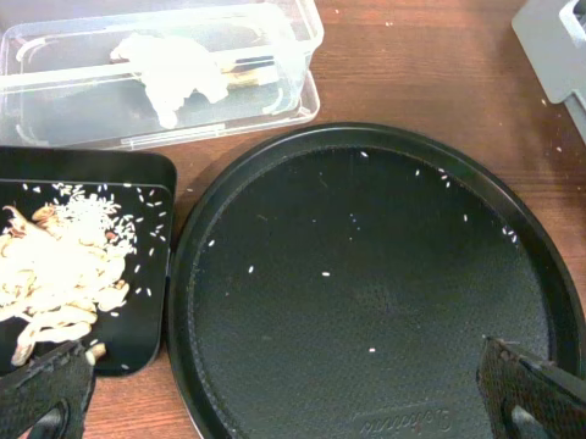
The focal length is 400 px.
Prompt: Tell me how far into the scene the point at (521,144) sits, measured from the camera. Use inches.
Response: 18.5 in

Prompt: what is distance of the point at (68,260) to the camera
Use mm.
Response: 332 mm

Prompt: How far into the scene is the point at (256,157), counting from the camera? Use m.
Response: 0.394 m

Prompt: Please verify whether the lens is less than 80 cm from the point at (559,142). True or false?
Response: True

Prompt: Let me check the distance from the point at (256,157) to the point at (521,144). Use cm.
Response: 31.8 cm

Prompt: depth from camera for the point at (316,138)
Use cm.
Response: 41.8 cm

